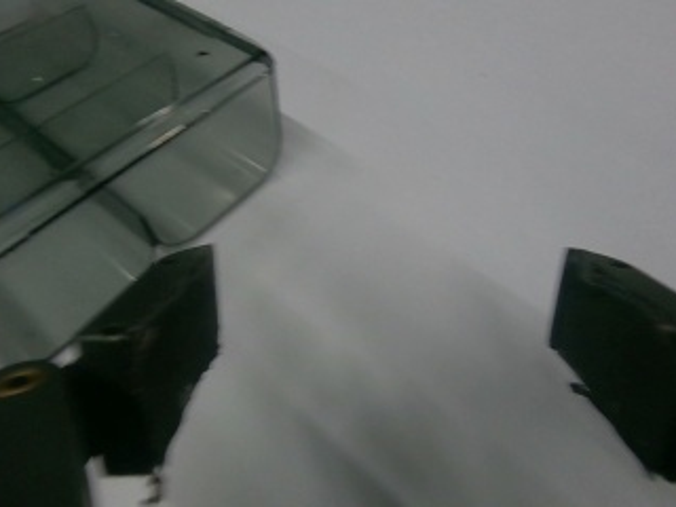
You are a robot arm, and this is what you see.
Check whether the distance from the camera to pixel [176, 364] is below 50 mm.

no

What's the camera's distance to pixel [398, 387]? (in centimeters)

13.4 cm

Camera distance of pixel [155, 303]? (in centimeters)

7.3 cm

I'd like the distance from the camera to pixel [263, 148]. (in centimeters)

16.5 cm

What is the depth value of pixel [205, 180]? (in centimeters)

15.0 cm

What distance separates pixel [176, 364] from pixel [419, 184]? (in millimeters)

127 mm

